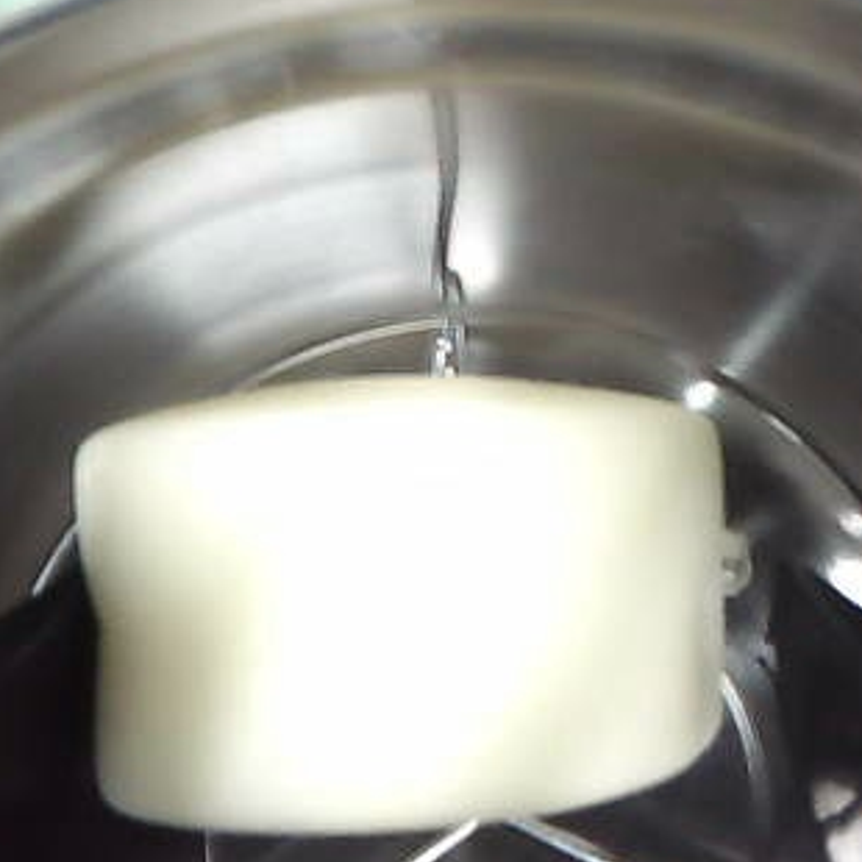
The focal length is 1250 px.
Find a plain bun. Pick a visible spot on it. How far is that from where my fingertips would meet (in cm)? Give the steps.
Where the fingertips would meet: at (446, 608), depth ≈ 12.3 cm
Plain bun: at (401, 590), depth ≈ 9.5 cm
Forward = object depth − fingertip depth = 9.5 − 12.3 = -2.8 cm
Right of the fingertips ≈ -0.4 cm
Down from the fingertips ≈ -0.8 cm
Total distance = √(forward² + right² + down²) = √((-2.8)² + (-0.4)² + (-0.8)²) = 2.9 cm
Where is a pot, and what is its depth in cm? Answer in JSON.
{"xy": [638, 118], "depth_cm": 10.4}
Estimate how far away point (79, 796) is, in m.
0.114
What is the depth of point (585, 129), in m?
0.107
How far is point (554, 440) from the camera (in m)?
0.099
